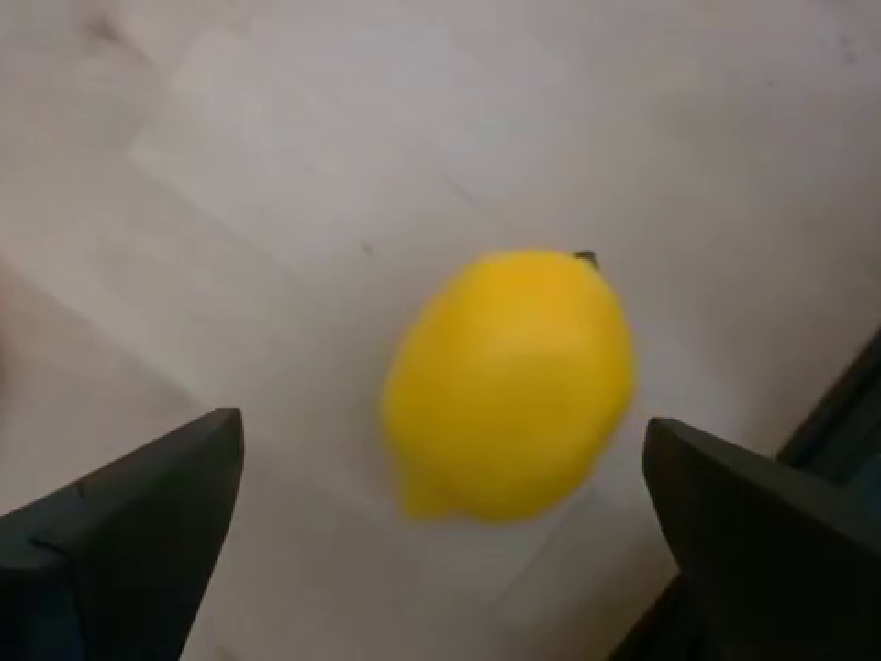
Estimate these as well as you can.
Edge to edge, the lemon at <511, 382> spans 6 cm.
